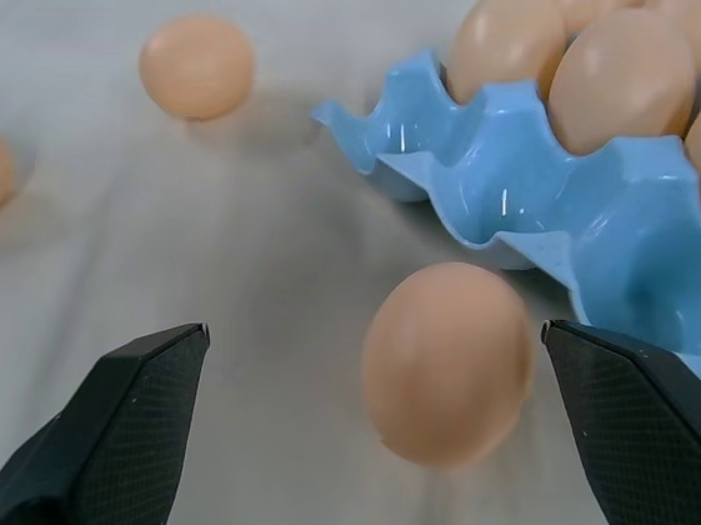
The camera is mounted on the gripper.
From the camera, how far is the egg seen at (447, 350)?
0.100 meters
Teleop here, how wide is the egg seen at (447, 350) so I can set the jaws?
0.036 meters
